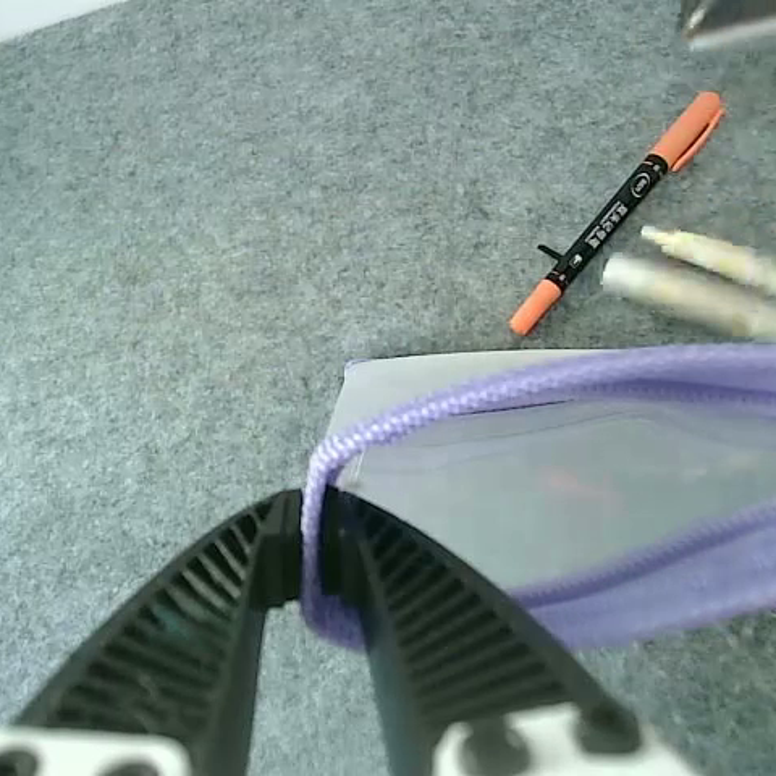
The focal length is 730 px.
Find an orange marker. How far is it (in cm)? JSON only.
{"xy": [691, 130], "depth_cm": 27.8}
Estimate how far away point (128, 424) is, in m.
0.293
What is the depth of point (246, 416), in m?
0.289
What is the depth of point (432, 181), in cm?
29.2
